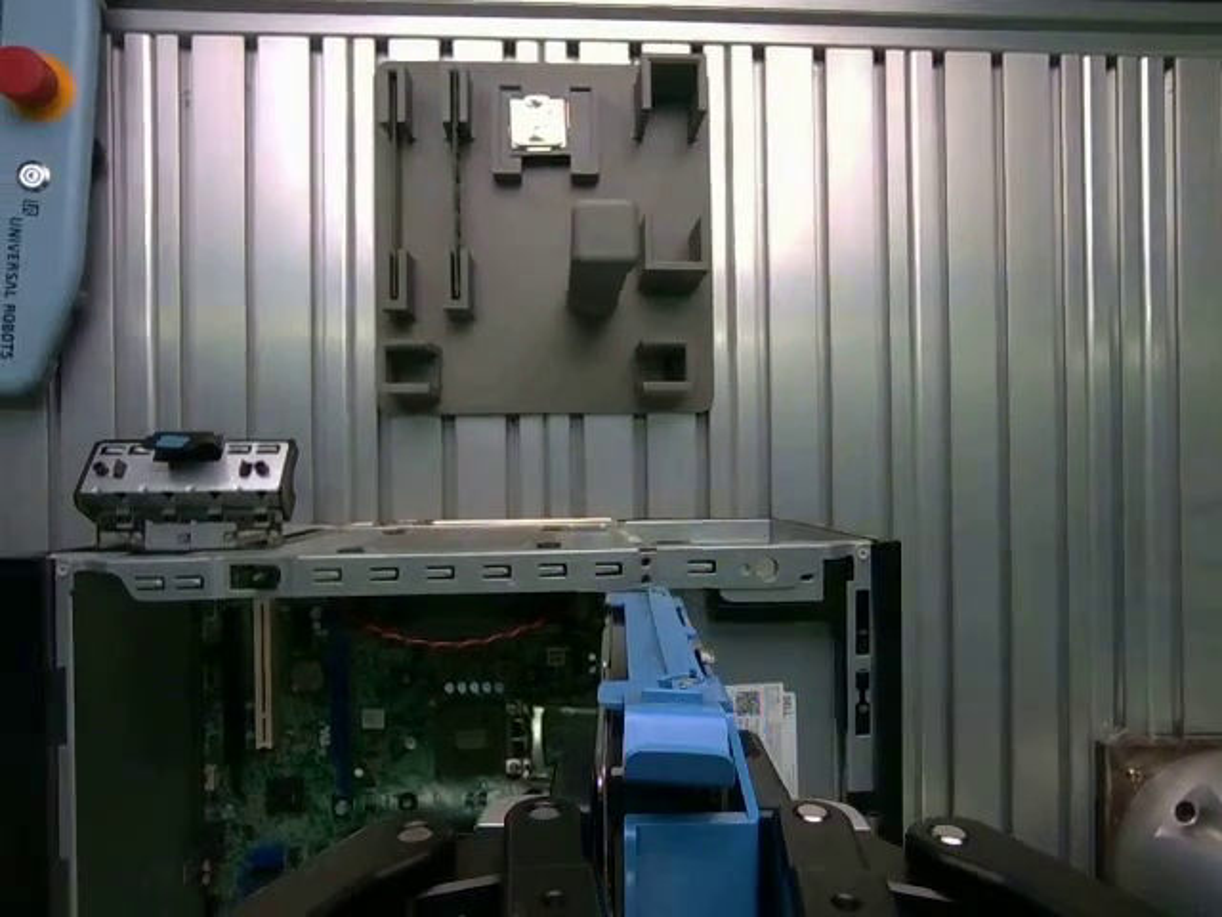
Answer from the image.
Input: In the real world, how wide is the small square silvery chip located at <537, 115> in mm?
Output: Edge to edge, the small square silvery chip located at <537, 115> spans 33 mm.
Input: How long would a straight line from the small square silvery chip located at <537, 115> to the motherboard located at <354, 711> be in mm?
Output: The real-world distance between the small square silvery chip located at <537, 115> and the motherboard located at <354, 711> is approximately 373 mm.
